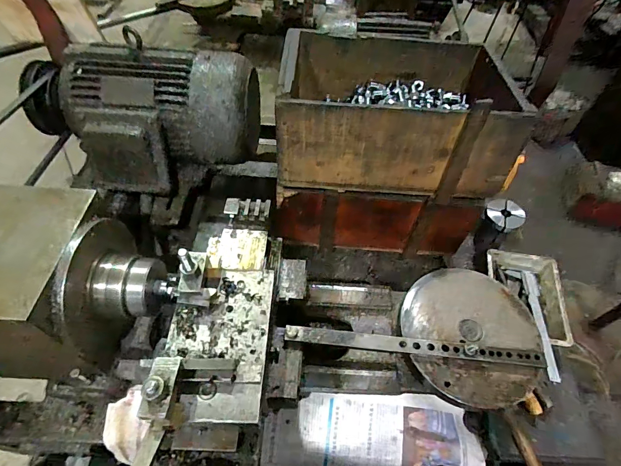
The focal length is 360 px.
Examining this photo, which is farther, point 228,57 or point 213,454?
point 228,57

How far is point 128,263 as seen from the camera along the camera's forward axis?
0.41m

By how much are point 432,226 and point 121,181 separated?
535mm

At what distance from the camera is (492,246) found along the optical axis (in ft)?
2.40

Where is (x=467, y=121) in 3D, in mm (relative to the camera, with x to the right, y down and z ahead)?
(211, -149, 481)

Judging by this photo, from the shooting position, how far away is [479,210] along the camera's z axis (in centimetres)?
60.2

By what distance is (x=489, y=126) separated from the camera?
47.9 cm

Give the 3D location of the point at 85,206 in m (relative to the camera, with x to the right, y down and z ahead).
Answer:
(-0.243, -0.028, 0.400)

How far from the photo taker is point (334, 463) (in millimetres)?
516

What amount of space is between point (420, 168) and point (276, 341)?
0.33 meters

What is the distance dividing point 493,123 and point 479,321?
27.0cm

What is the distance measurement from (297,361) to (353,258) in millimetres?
315

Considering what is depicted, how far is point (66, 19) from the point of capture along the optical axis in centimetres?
74.9

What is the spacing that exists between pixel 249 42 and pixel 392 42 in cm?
101.1

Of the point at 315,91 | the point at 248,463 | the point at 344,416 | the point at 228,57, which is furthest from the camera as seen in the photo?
the point at 315,91

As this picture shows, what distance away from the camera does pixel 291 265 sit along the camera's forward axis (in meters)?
0.55

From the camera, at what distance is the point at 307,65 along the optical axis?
0.66 metres

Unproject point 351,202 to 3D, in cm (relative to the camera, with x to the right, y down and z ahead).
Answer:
(7.1, -5.2, 61.5)

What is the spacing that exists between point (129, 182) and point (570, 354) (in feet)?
5.17

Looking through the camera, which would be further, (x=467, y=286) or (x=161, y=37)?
(x=161, y=37)

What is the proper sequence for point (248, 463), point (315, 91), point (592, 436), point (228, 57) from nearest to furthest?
1. point (248, 463)
2. point (228, 57)
3. point (315, 91)
4. point (592, 436)

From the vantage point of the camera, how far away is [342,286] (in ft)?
1.78
